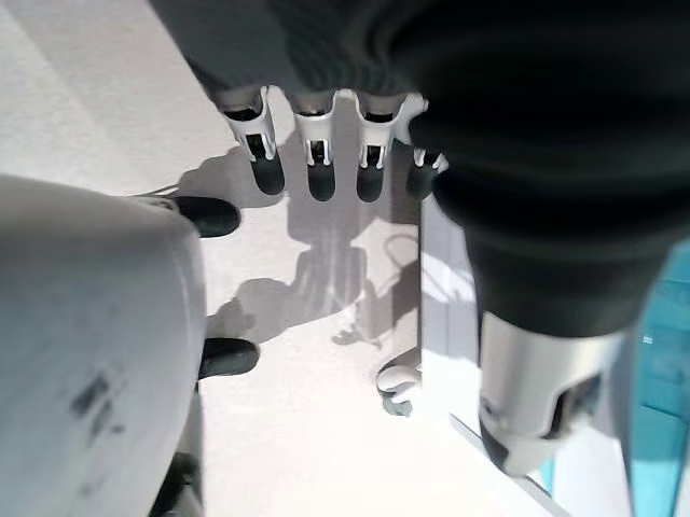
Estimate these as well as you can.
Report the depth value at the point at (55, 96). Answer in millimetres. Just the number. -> 520
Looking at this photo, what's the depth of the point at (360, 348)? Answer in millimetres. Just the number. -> 769
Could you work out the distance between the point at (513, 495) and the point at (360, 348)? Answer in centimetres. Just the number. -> 38.2
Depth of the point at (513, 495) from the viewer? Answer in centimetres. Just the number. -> 53.8
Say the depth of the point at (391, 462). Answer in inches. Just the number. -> 33.9
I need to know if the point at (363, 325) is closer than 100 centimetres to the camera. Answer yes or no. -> Yes
